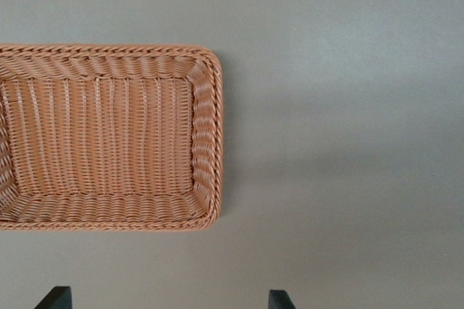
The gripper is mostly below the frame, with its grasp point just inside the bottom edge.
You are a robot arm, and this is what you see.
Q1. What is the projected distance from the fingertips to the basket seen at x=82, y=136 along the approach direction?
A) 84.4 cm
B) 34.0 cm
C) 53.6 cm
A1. B

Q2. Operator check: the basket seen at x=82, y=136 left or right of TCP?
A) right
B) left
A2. B

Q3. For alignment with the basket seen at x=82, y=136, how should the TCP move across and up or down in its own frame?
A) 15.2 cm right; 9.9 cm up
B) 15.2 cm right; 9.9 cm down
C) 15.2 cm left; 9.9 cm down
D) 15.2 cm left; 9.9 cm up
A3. D

